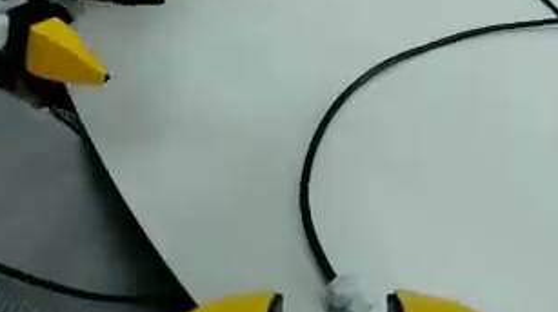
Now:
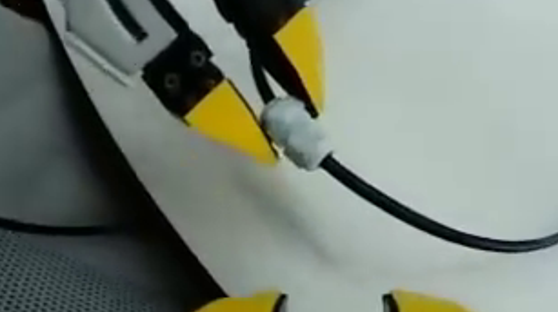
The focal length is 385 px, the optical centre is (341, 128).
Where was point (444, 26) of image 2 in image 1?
[451, 111]
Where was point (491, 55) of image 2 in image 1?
[498, 133]
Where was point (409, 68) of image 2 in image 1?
[421, 157]
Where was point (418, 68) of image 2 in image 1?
[429, 156]
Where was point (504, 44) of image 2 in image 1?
[510, 120]
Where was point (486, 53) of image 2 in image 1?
[493, 132]
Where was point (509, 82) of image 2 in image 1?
[517, 158]
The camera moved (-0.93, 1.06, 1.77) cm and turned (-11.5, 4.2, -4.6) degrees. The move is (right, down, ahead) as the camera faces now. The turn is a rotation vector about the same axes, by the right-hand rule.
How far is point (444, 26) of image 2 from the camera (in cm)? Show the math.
In image 1: (451, 111)
Lens distortion: too large to triangulate
Estimated depth ≈ 28.0 cm
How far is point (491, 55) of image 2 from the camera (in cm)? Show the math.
In image 1: (498, 133)
Lens distortion: too large to triangulate
Estimated depth ≈ 26.7 cm
